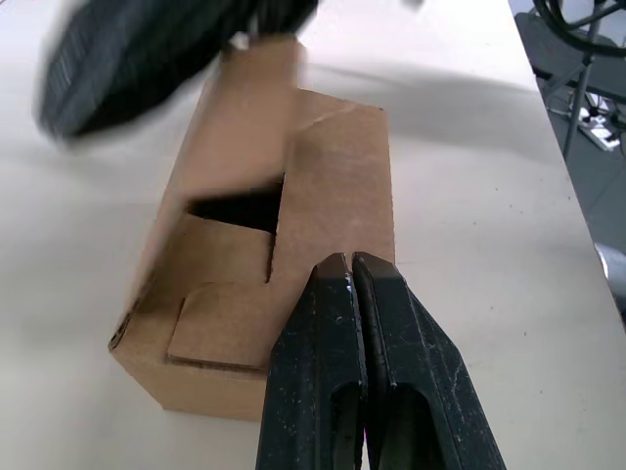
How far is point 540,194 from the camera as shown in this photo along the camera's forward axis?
23.4 centimetres

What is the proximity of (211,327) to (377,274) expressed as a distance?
0.039 meters

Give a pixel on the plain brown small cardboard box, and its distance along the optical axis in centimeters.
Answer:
(336, 165), 11.9 centimeters

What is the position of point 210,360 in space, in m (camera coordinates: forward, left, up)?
(0.086, 0.023, -0.028)

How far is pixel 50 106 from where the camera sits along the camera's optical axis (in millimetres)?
82

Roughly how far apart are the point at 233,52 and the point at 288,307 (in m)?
0.072

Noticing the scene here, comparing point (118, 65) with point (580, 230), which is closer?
point (118, 65)

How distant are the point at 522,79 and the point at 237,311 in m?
0.324

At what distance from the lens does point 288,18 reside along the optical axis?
0.392ft

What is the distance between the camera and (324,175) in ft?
0.381

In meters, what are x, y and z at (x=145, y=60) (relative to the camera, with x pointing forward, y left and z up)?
(0.088, 0.039, 0.040)

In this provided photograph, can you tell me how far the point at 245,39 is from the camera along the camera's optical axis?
0.358 ft

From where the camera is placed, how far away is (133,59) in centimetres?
8.6

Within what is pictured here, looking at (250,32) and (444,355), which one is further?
(250,32)

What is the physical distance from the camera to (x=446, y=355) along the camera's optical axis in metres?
0.063

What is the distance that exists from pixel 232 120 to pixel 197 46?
2.0 cm

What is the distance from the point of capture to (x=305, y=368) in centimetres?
6.0
